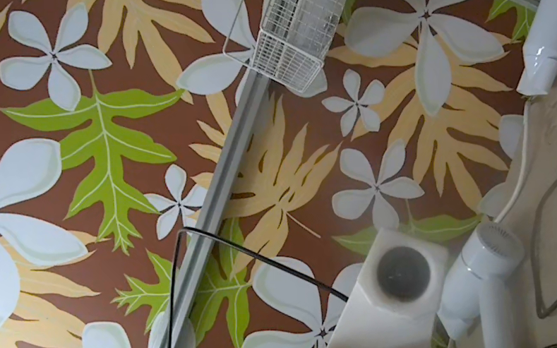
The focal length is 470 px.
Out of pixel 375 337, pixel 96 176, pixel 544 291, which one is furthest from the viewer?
pixel 96 176

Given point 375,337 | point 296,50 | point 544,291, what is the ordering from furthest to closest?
point 296,50 > point 544,291 > point 375,337

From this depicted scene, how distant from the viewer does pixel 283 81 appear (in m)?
0.699

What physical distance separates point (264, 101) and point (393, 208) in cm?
25.3

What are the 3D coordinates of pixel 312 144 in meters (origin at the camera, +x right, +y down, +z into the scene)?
(0.058, -0.040, 0.758)

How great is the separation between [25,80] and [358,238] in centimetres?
52.7

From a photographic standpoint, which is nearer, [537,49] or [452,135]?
[537,49]

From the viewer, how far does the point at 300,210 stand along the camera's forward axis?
2.442 feet

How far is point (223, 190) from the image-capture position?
71.9 centimetres

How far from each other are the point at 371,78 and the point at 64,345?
1.949ft

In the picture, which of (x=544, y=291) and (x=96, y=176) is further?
(x=96, y=176)

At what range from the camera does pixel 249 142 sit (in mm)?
753

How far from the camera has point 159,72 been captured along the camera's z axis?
2.513 feet

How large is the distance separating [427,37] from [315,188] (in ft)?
0.966

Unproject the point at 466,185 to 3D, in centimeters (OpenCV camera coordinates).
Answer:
(31.1, 1.7, 75.2)

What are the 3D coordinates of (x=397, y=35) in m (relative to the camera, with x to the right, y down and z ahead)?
(0.195, -0.203, 0.781)

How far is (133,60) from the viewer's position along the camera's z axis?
768 millimetres

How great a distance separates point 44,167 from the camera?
29.51 inches

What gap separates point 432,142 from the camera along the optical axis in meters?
0.760

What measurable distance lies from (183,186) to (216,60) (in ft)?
0.603

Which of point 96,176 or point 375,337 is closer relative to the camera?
point 375,337

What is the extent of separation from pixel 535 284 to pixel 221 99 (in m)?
0.506

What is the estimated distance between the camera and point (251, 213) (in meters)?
0.742
